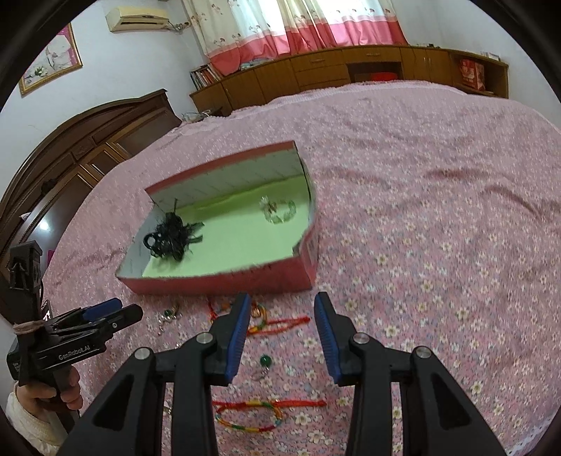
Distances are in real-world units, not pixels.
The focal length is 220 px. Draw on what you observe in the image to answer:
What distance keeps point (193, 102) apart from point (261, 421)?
9.800 feet

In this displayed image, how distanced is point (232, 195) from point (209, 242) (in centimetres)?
8.0

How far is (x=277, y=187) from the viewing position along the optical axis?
297mm

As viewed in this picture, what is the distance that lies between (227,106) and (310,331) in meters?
2.75

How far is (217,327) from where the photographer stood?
8.7cm

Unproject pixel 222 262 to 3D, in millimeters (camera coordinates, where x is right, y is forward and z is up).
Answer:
(-74, 264, -24)

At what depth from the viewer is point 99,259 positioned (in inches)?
15.45

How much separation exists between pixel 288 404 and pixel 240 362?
5.9cm

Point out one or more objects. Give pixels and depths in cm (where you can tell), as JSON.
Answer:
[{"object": "air conditioner", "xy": [139, 17]}, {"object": "red box", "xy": [471, 73]}, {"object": "bed", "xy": [438, 168], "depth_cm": 24.2}, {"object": "dark carved wooden headboard", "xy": [70, 154]}]

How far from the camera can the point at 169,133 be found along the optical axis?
1.10 m

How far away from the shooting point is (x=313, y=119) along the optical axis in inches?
18.24

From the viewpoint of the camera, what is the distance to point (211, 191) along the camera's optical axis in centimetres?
31.7

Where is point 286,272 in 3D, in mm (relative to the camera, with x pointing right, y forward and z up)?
(5, 185, -25)

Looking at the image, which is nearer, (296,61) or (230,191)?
(230,191)

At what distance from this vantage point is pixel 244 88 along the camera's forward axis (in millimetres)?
2003

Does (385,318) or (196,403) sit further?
(385,318)

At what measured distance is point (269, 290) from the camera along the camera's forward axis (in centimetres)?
20.7

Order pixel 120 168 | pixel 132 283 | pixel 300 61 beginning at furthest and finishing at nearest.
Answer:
pixel 300 61 > pixel 120 168 > pixel 132 283
